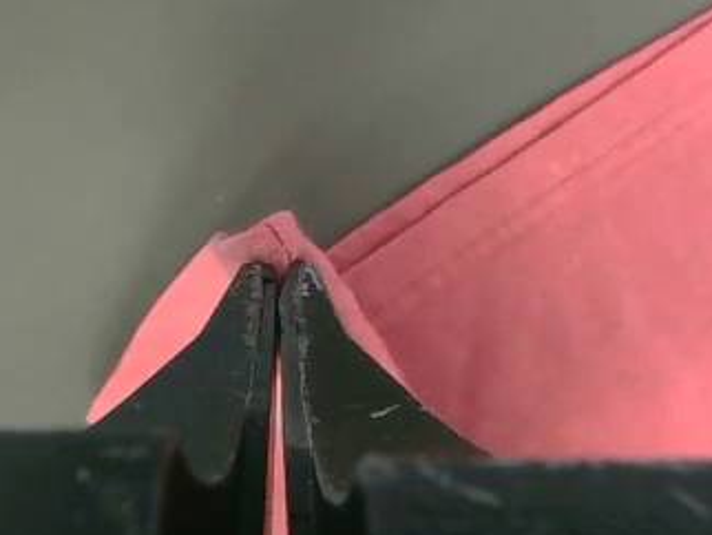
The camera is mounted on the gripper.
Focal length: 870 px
Judging by eye, pixel (x=503, y=122) is 0.25 metres from the camera.
From the lens, pixel (x=677, y=7) is about 0.25 metres away.
The distance from the camera to pixel (x=82, y=206) comes out to 0.25 metres.
Measured in 3D, the distance from pixel (x=447, y=354) to pixel (x=82, y=206) is 0.12 metres.
Pixel (x=248, y=38) has a depth from the camera of 0.24 metres.
In camera coordinates, pixel (x=447, y=354) has a depth of 0.26 metres.
The z-distance from the camera to pixel (x=354, y=60) is 0.25 metres.
